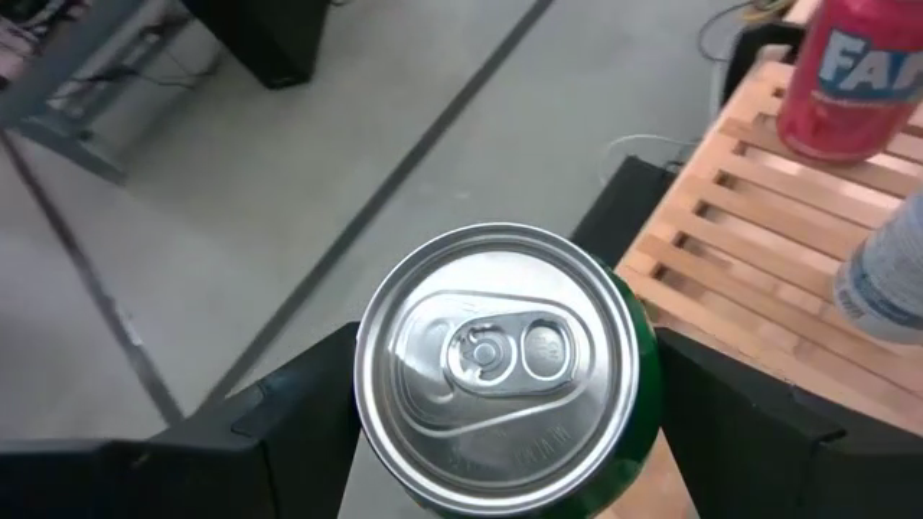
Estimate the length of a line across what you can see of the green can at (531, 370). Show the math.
Actual span: about 5.7 cm
Edge pixels: (355, 369), (658, 372)
Span in the image = sqrt((658 - 355)^2 + (372 - 369)^2) = 303 px
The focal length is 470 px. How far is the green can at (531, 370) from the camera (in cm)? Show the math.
Depth = focal length * actual span / span in the image = 470 * 5.7 / 303 = 8.8 cm
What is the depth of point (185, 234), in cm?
201.2
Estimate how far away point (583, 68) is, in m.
1.684
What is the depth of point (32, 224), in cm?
242.5
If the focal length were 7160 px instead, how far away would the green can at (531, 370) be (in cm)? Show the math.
Depth = focal length * actual span / span in the image = 7160 * 5.7 / 303 = 134.7 cm
